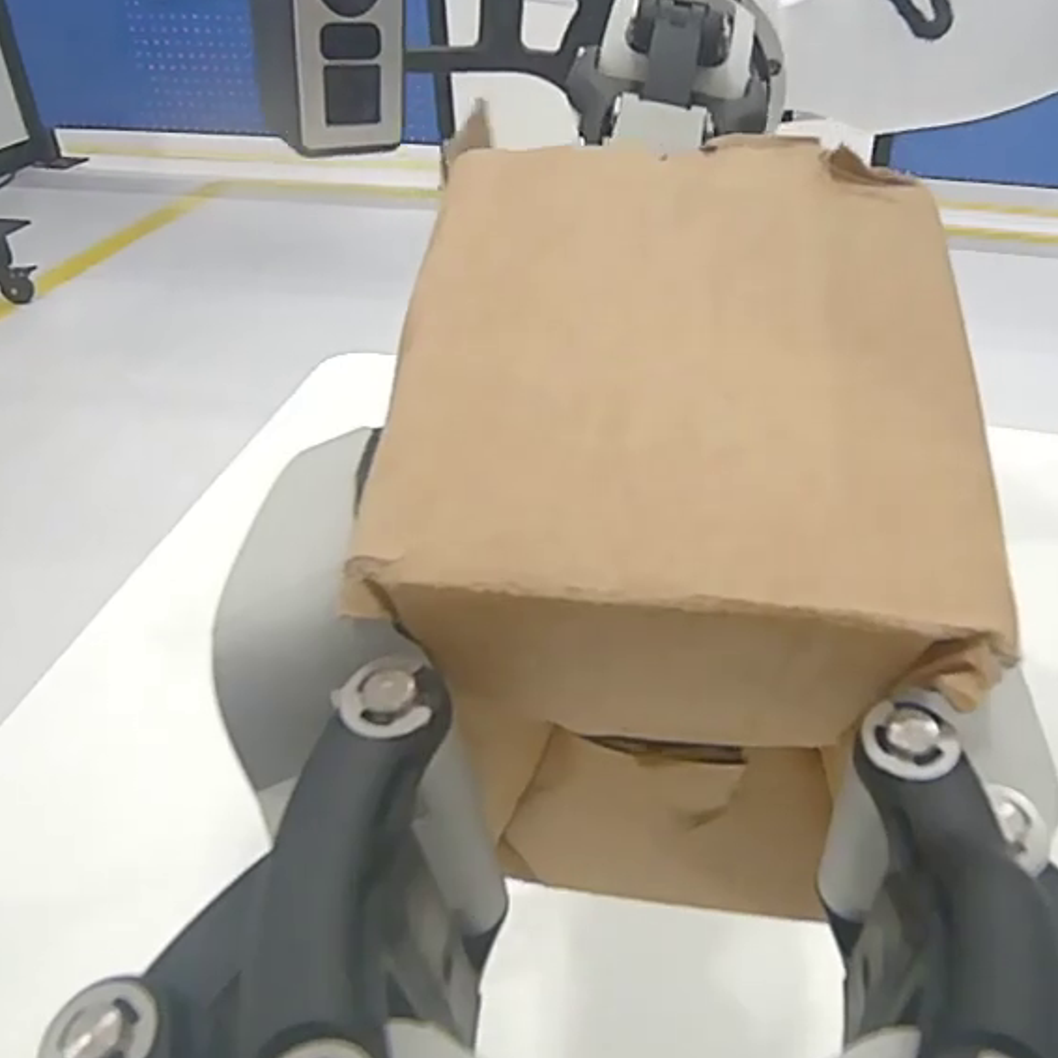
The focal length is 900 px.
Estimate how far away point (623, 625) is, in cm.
8.9
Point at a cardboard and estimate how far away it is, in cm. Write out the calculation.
Position in the image: (677, 507)
Opposite edges: (373, 468), (1004, 558)
Apparent size = sqrt((1004 - 373)^2 + (558 - 468)^2) = 637 px
Actual size ≈ 6.6 cm
Distance = focal length * actual size / apparent size = 900 * 6.6 / 637 = 9.3 cm
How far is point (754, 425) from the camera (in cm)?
9.6
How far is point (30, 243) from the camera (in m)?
2.527
